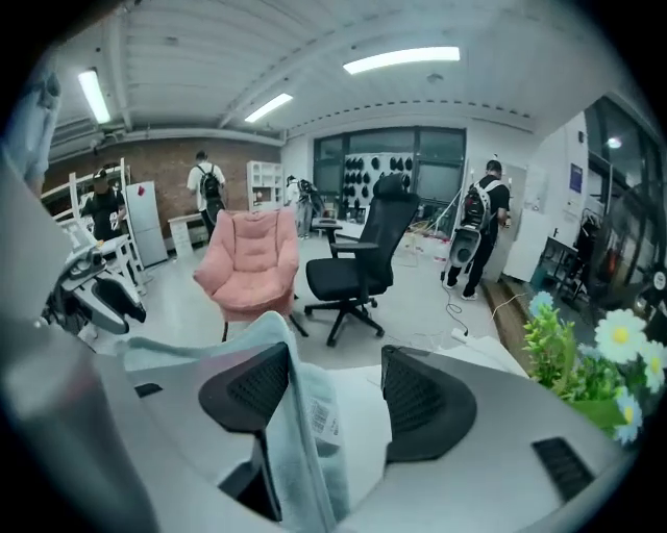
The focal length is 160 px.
**Question:** Please tell me the depth of the spot at pixel 266,150 as seen from the camera.
**Answer:** About 344 cm

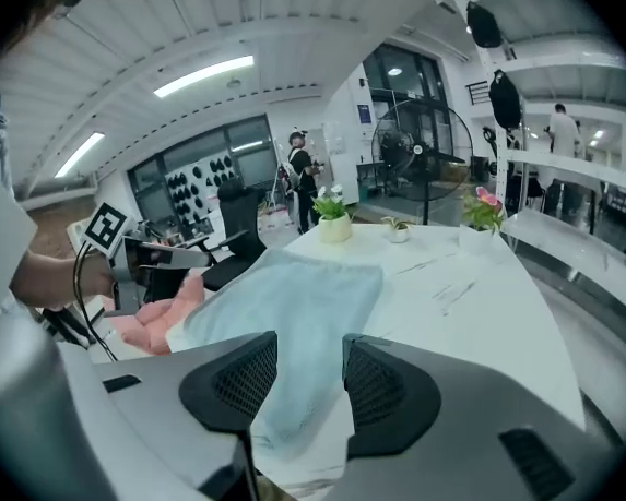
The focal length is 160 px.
**Question:** Please tell me the depth of the pale blue towel at 286,298 as seen from the camera.
**Answer:** About 31 cm

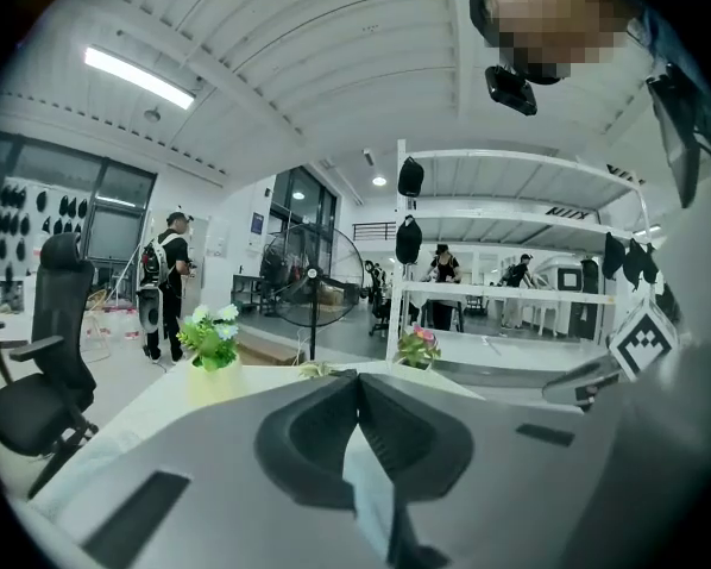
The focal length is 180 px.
**Question:** Please tell me the depth of the spot at pixel 262,181 as seen from the camera.
**Answer:** About 351 cm

